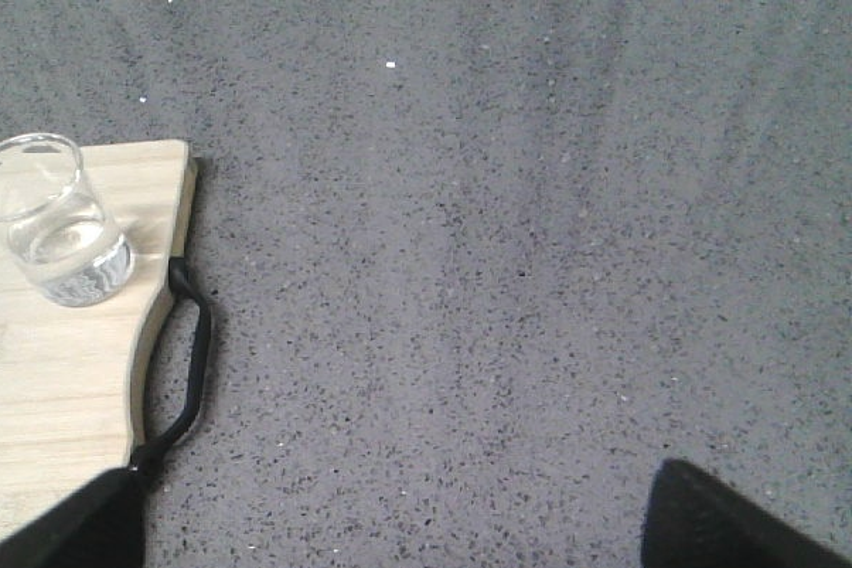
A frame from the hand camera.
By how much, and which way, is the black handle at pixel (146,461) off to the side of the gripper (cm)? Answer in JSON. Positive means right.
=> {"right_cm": -9.9}
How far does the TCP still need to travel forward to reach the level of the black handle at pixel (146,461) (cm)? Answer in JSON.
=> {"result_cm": 13.8}
